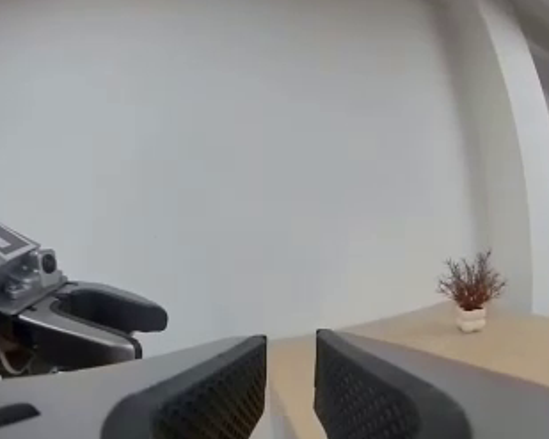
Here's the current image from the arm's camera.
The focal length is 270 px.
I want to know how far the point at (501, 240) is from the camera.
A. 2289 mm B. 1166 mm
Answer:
B
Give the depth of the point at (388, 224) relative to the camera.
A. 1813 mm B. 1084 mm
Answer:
B
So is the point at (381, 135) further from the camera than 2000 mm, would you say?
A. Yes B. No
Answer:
B
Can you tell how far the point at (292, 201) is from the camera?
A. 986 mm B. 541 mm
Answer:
A
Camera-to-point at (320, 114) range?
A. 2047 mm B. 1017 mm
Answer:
B
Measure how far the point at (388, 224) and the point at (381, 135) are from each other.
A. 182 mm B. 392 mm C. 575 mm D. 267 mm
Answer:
B
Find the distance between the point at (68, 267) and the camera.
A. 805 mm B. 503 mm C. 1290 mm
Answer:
A
